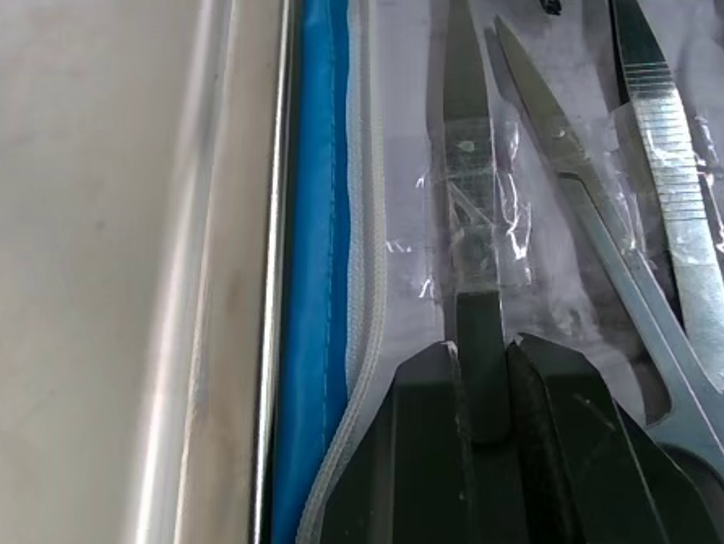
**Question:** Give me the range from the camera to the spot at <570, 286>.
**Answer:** approximately 4.2 in

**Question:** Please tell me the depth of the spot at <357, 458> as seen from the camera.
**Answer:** approximately 2.9 in

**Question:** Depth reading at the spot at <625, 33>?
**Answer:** approximately 5.1 in

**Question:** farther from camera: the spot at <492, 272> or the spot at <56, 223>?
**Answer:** the spot at <56, 223>

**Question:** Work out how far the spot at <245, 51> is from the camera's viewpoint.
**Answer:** approximately 4.6 in

